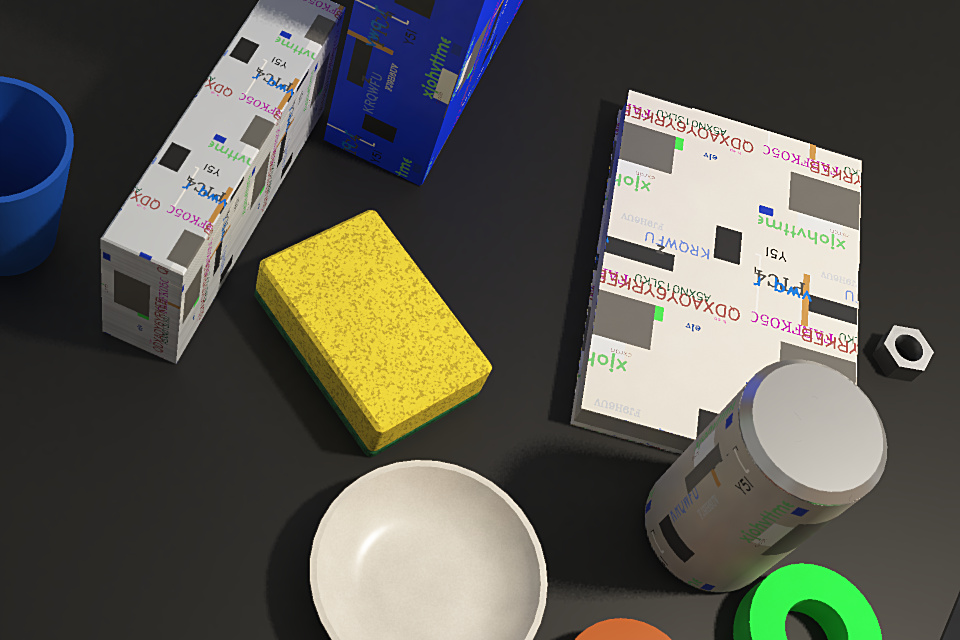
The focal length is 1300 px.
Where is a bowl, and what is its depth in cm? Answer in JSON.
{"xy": [427, 559], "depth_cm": 59.2}
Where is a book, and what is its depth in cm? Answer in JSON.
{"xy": [712, 270], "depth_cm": 69.3}
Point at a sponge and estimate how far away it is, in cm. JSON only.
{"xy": [371, 331], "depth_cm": 61.2}
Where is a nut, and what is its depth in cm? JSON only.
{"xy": [910, 346], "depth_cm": 71.7}
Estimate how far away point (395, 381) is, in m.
0.602
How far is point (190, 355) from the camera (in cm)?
61.8
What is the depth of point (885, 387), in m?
0.706
